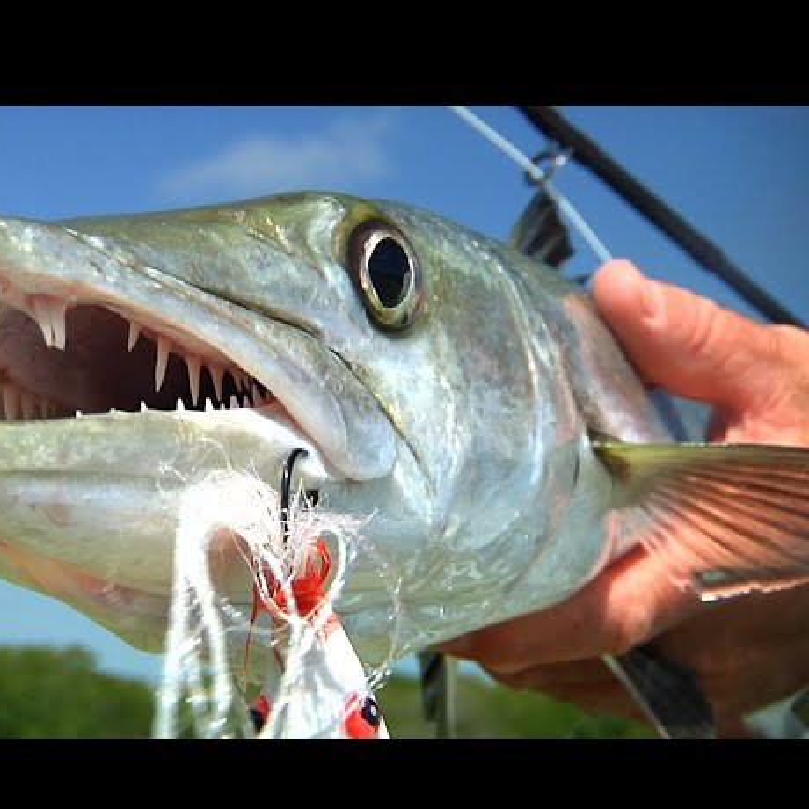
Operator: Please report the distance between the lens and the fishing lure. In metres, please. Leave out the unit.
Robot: 0.273
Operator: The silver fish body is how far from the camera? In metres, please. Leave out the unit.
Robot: 0.312
